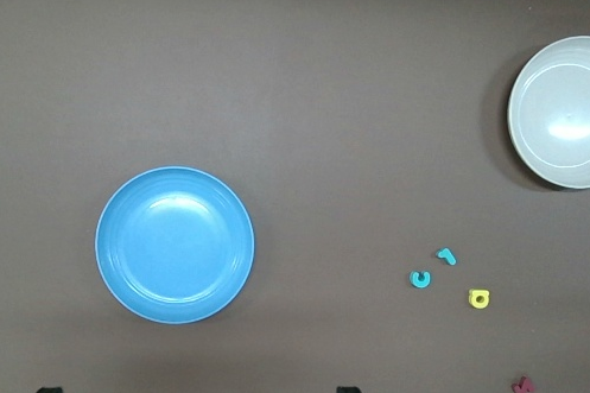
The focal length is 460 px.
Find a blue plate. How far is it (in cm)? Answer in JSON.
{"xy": [173, 245], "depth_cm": 59.4}
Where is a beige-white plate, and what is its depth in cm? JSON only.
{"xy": [562, 111], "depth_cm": 61.7}
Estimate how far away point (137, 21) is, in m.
0.586
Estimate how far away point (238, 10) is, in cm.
59.2
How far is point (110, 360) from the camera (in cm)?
60.3
